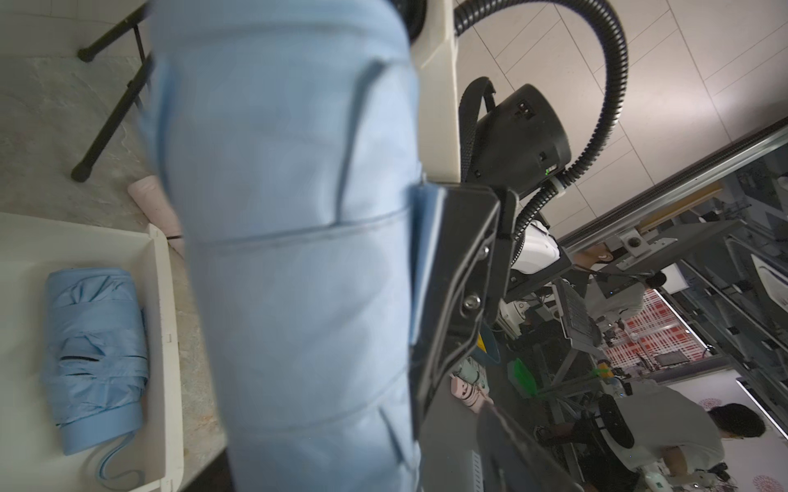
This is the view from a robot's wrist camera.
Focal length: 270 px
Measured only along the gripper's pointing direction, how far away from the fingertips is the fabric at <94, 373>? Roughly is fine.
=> 12cm
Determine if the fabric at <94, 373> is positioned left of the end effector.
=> yes
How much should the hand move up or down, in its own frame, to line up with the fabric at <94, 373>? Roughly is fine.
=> down 12cm
